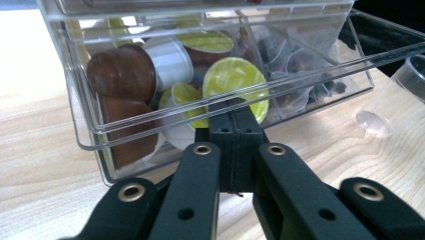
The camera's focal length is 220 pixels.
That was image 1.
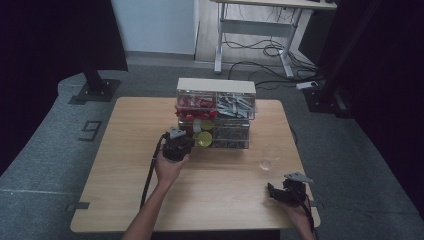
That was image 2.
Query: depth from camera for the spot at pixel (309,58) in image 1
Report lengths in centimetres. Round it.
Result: 24 centimetres
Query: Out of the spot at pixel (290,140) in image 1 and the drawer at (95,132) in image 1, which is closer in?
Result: the drawer at (95,132) in image 1
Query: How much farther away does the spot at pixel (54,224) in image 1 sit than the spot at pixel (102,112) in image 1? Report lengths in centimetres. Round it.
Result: 4 centimetres
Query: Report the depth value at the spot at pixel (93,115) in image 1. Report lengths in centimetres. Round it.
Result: 12 centimetres
